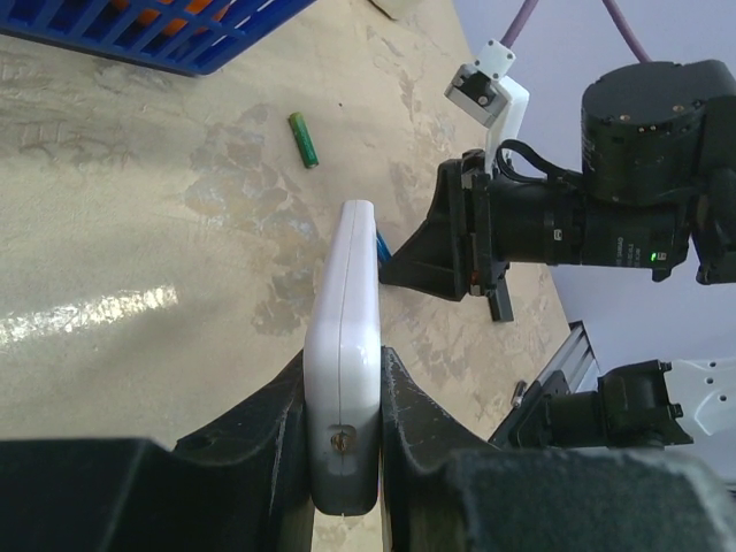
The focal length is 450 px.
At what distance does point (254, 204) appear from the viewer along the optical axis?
298 mm

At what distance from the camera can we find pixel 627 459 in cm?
3.2

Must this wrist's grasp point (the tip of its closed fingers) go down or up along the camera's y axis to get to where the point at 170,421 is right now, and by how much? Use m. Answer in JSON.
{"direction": "down", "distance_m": 0.045}

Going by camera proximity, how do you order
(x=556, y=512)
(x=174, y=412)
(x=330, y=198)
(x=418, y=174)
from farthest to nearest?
(x=418, y=174), (x=330, y=198), (x=174, y=412), (x=556, y=512)

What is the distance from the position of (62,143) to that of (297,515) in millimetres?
216

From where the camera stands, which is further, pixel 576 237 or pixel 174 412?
pixel 576 237

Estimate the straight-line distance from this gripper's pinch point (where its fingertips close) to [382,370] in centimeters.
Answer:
3.5

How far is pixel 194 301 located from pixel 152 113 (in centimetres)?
11.3

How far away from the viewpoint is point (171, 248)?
24.4cm

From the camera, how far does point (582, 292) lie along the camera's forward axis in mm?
766

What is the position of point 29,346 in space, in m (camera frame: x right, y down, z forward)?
(-0.143, 0.028, 0.183)

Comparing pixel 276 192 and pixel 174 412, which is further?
pixel 276 192

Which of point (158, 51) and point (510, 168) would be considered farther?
point (510, 168)

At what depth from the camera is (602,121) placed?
0.221 metres

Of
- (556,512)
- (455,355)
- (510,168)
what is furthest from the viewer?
(455,355)

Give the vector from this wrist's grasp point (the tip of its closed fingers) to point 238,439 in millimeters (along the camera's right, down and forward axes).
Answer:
(-14, 2, -74)

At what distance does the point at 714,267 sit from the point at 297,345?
25.2 cm

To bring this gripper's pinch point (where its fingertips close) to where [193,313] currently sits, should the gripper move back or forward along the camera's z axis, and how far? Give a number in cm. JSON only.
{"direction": "forward", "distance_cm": 9.5}

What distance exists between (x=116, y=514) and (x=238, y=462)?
2.2 centimetres

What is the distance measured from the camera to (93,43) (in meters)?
0.225

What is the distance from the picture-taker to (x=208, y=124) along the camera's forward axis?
287 mm

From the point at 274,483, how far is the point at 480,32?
860 mm

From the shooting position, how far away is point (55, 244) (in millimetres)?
201

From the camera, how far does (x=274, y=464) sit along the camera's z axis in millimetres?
72

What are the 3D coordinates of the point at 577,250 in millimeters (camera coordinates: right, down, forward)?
(129, -19, 284)

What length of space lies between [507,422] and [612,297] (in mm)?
381

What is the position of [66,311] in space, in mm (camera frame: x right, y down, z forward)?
(-138, 14, 197)
